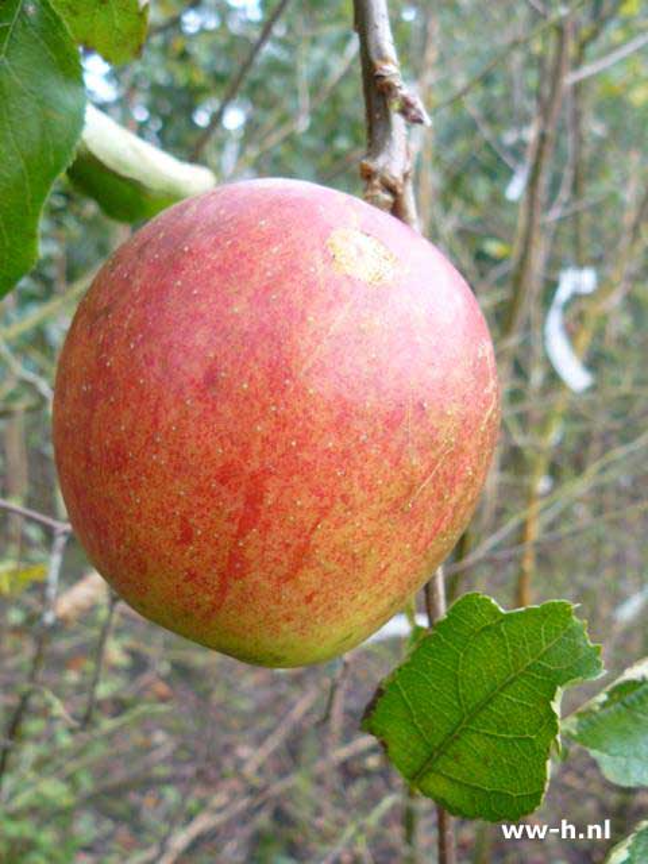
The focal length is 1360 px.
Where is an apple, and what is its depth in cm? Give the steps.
Position in the image: (273, 419)
Opposite edges: (232, 654), (309, 184)
Size in pixels = sqrt((309 - 232)^2 + (654 - 184)^2) = 476 px
True size: about 7.8 cm
Distance from the camera = focal length * true size / size in pixels = 1360 * 7.8 / 476 = 22.3 cm
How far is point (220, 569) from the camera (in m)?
0.221
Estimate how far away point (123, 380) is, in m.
0.222
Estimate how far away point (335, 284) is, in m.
0.220
